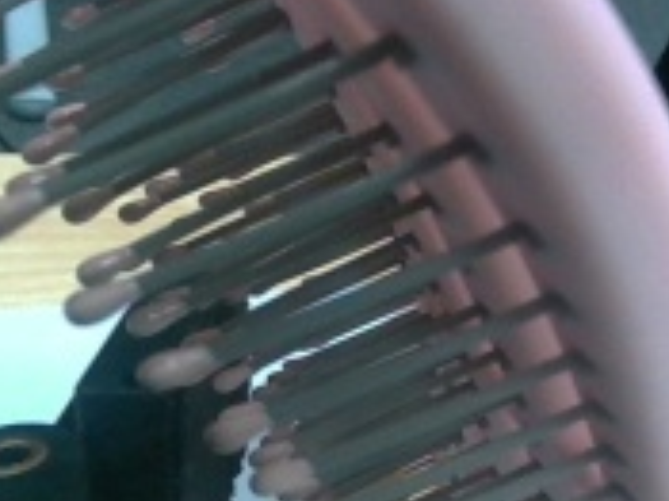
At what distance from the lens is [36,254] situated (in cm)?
29.1

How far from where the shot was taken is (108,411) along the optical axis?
0.248 ft

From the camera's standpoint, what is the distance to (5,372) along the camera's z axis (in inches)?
9.13

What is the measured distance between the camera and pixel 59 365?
0.782ft
